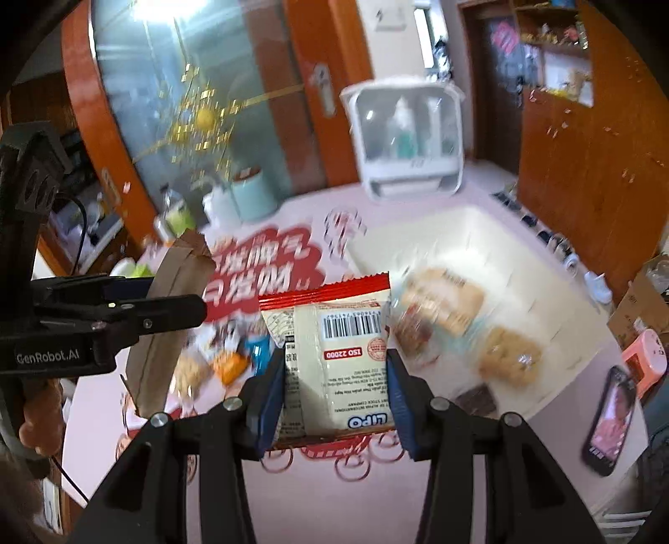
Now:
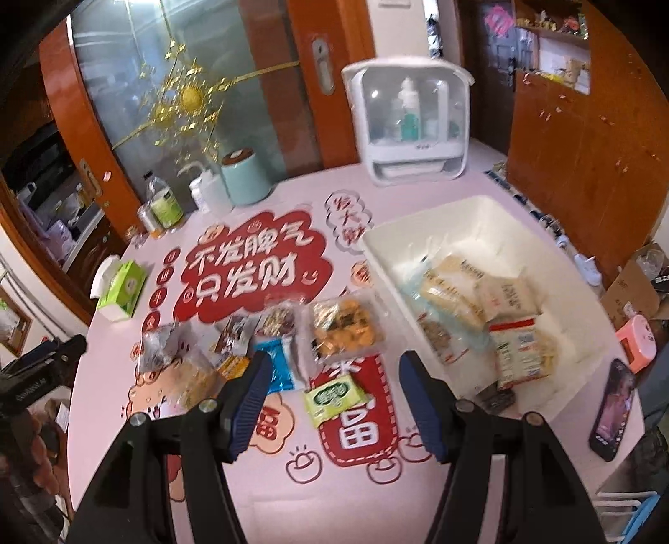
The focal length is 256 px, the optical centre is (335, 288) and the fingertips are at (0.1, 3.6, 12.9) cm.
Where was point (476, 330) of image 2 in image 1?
[456, 334]
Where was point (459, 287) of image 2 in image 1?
[439, 294]
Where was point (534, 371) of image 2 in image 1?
[518, 375]
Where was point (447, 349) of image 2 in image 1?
[425, 351]
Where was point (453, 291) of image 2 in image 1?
[432, 298]
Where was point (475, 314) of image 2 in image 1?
[454, 319]
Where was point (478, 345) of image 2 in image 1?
[457, 348]
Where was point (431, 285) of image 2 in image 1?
[410, 292]
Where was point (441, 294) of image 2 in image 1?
[420, 300]
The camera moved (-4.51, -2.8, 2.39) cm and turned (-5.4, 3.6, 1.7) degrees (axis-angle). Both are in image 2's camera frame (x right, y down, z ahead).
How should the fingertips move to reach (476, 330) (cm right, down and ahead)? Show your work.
In image 1: (456, 334)
Lens distortion: too large to triangulate
Estimated depth ≈ 29.2 cm
Right of the camera ≈ 18.3 cm
Down from the camera ≈ 5.5 cm
From the fingertips = (right, down, depth) − fingertips = (18.3, 5.5, 29.2) − (0.1, 3.6, 12.9) = (18.2, 1.9, 16.3) cm
If I closed now, would that point be between the fingertips? no
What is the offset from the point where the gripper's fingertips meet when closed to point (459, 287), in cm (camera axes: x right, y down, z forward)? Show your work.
In image 1: (439, 294)
Lens distortion: too large to triangulate
Estimated depth ≈ 32.4 cm
Right of the camera ≈ 17.1 cm
Down from the camera ≈ -0.1 cm
From the fingertips = (right, down, depth) − fingertips = (17.1, -0.1, 32.4) − (0.1, 3.6, 12.9) = (17.0, -3.7, 19.5) cm
If I closed now, would that point be between the fingertips? no
